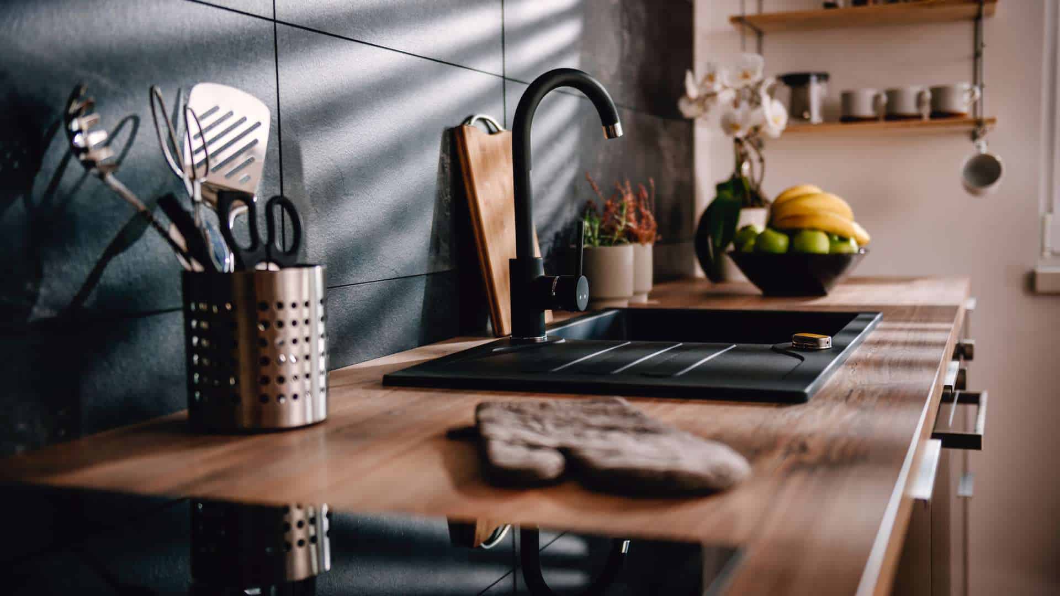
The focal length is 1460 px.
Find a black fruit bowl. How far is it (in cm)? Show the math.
Pixel: (796, 270)
Edge pixels: (741, 270), (860, 262)
Size in pixels = sqrt((860 - 741)**2 + (270 - 262)**2) = 119 px
Real size ~ 22.1 cm
Depth = focal length * real size / size in pixels = 1460 * 22.1 / 119 = 271.1 cm
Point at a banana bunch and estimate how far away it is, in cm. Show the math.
Pixel: (815, 213)
Edge pixels: (773, 202), (870, 238)
Size in pixels = sqrt((870 - 773)**2 + (238 - 202)**2) = 103 px
Real size ~ 19.8 cm
Depth = focal length * real size / size in pixels = 1460 * 19.8 / 103 = 280.7 cm
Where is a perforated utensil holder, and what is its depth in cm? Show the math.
Pixel: (256, 348)
Edge pixels: (252, 429), (259, 271)
Size in pixels = sqrt((259 - 252)**2 + (429 - 271)**2) = 158 px
Real size ~ 16.7 cm
Depth = focal length * real size / size in pixels = 1460 * 16.7 / 158 = 154.3 cm
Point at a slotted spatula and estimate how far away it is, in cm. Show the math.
Pixel: (228, 139)
Edge pixels: (224, 85), (234, 191)
Size in pixels = sqrt((234 - 224)**2 + (191 - 85)**2) = 106 px
Real size ~ 12.5 cm
Depth = focal length * real size / size in pixels = 1460 * 12.5 / 106 = 172.2 cm
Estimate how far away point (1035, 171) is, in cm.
347.0
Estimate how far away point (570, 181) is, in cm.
271.8
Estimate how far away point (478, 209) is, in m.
2.23
